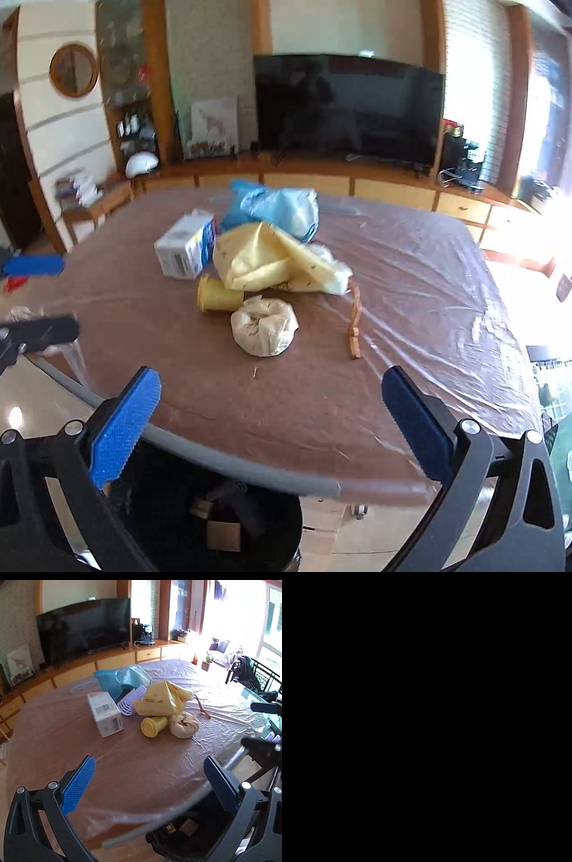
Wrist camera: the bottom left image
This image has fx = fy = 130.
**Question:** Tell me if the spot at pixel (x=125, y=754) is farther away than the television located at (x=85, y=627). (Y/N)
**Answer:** N

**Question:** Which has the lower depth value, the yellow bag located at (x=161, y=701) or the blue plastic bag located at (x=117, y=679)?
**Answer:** The nearer one is the yellow bag.

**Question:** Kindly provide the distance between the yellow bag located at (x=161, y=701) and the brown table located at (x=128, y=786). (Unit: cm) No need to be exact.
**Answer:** Roughly 13 cm in a straight line.

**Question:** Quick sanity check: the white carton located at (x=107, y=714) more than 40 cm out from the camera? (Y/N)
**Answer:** N

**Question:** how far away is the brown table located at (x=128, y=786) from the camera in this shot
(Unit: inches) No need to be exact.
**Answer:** 7 in or so.

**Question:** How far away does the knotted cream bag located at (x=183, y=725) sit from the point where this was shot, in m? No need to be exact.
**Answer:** 0.22 m, roughly.

